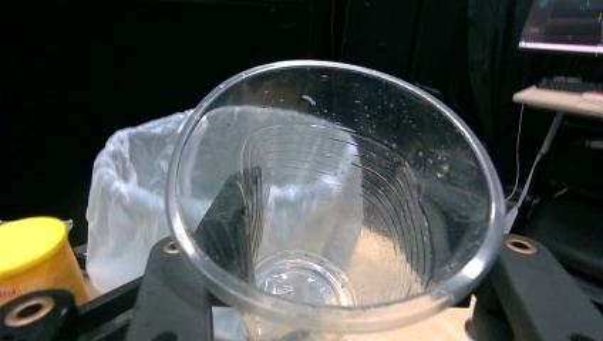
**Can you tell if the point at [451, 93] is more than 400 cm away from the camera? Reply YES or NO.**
NO

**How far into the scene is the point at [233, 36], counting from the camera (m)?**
About 1.18 m

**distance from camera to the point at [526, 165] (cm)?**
About 183 cm

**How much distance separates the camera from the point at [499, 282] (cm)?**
About 6 cm

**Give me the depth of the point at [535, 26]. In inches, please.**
About 58 in

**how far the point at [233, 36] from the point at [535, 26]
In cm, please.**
About 143 cm

